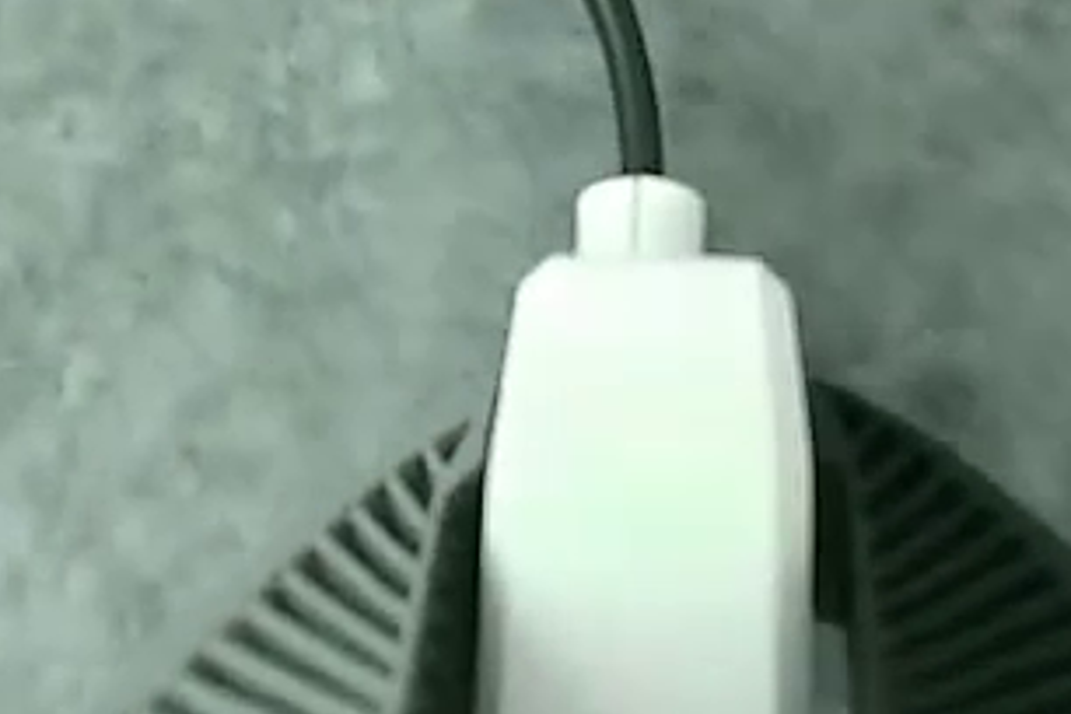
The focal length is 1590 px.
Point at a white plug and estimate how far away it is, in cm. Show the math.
Position in the image: (638, 547)
Edges: (486, 586), (811, 602)
Apparent span = √((811 − 486)² + (602 − 586)²) = 325 px
Actual span ≈ 2.1 cm
Depth = focal length × actual span ÷ apparent span = 1590 × 2.1 ÷ 325 = 10.3 cm
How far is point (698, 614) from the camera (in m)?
0.099
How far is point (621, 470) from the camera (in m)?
0.102
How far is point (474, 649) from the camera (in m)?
0.102
